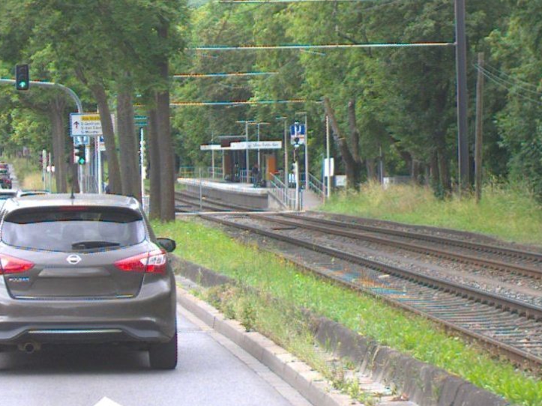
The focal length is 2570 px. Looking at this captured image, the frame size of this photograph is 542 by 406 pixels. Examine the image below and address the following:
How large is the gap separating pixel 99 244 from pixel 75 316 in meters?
0.66

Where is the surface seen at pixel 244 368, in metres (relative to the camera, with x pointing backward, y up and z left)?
(-22.20, -1.42, 0.23)

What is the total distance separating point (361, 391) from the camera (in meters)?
18.0

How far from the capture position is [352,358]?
69.3 feet

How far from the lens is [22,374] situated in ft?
69.7

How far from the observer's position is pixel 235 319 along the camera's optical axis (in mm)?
29347

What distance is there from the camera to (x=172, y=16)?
63715 mm

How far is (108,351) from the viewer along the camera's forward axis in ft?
70.7

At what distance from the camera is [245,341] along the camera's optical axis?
2641cm

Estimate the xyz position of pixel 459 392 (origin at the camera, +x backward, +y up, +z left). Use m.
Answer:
(-15.57, -1.13, -1.14)

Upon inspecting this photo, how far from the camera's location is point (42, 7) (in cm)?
6346

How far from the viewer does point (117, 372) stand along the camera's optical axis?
71.5ft

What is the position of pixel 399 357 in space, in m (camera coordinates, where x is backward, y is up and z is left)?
(-18.92, -1.13, -0.94)
